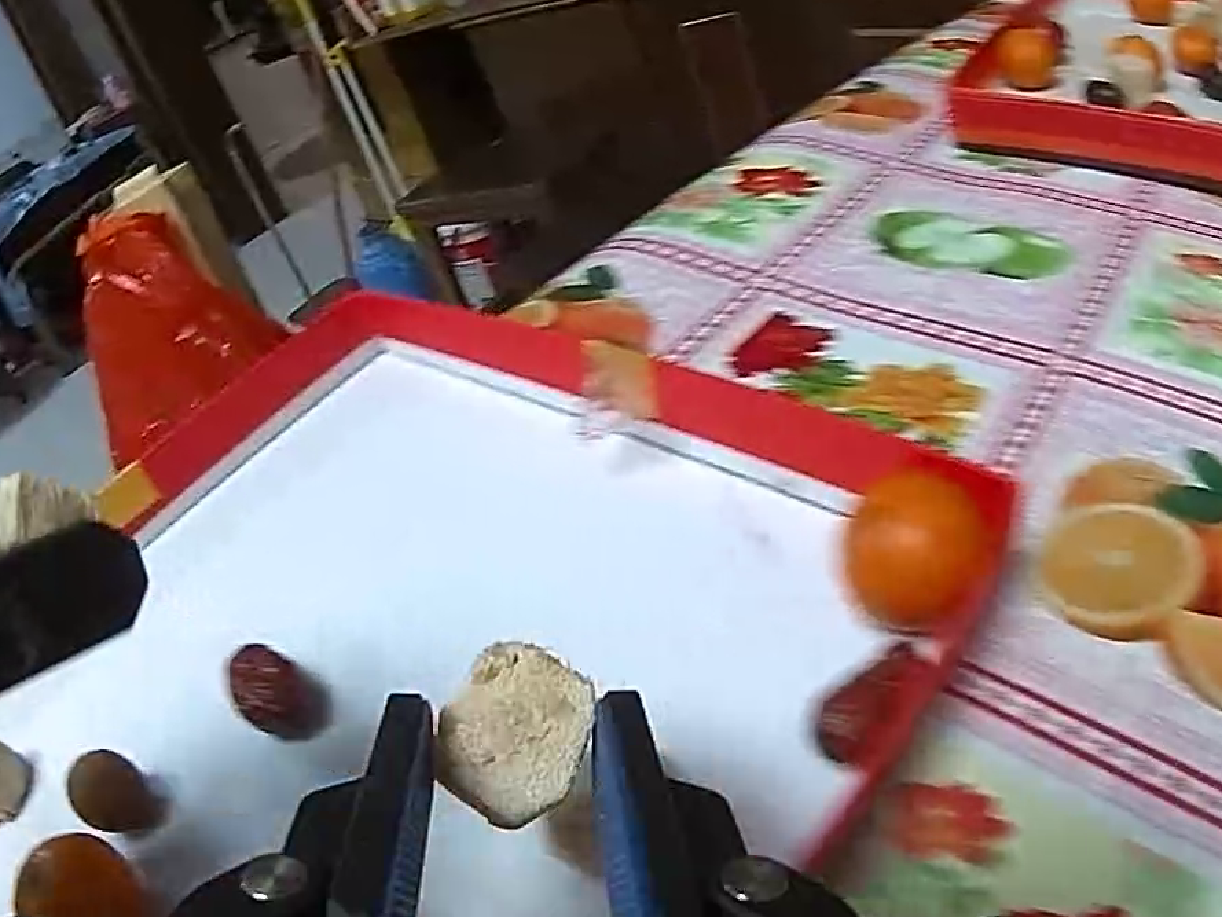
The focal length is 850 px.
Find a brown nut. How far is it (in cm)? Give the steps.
Position in the image: (267, 690)
Edges: (228, 664), (322, 726)
Span in the image = √((322 - 228)² + (726 - 664)²) = 113 px
Actual span ≈ 2.9 cm
Distance from the camera = focal length · actual span / span in the image = 850 · 2.9 / 113 = 21.8 cm
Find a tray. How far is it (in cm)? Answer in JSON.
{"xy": [396, 498], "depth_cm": 26.9}
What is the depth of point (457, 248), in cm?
174.5
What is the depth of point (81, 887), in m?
0.158
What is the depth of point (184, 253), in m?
0.919
